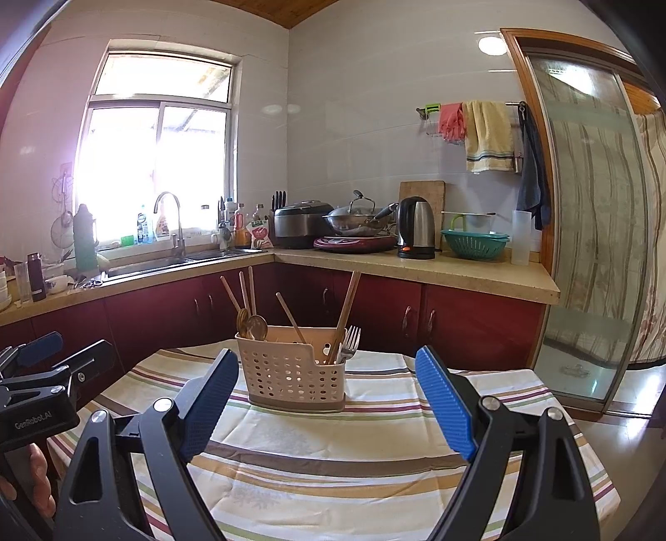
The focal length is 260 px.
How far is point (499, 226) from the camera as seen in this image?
961 mm

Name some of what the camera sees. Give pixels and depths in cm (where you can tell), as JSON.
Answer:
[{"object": "striped tablecloth", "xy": [333, 458], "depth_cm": 31.5}, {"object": "beige perforated utensil caddy", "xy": [291, 373], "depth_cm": 40.2}, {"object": "sliding glass door", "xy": [583, 233]}]

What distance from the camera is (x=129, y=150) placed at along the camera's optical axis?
3.448 ft

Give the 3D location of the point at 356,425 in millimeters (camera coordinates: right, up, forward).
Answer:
(52, -237, 384)

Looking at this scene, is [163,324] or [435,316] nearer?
[435,316]

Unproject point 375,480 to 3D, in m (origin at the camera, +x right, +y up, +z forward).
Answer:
(0.068, -0.268, 0.268)

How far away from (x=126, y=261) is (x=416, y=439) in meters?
1.503

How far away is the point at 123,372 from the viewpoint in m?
0.694

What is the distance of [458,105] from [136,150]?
1805mm

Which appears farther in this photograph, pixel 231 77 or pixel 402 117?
pixel 231 77

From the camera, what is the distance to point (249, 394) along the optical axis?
438 mm

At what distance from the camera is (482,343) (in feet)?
2.078

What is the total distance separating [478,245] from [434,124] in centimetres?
71.7

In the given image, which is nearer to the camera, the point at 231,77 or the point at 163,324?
the point at 163,324

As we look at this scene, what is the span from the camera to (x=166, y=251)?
1.270m

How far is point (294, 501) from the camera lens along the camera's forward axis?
0.782ft

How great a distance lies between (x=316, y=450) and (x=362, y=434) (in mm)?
80

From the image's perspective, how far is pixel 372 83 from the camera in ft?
3.914
